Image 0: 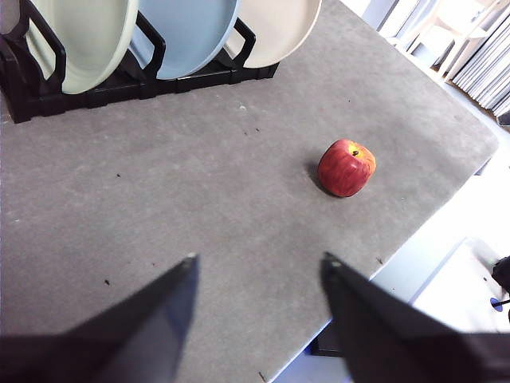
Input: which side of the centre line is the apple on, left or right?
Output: right
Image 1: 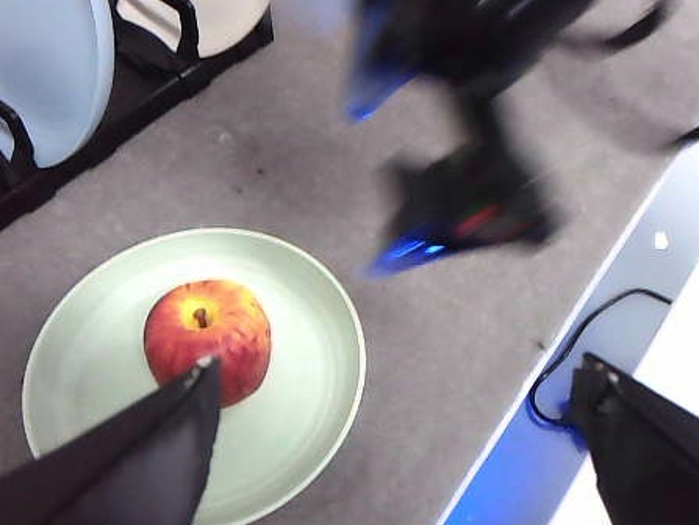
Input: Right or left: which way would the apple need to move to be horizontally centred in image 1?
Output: right
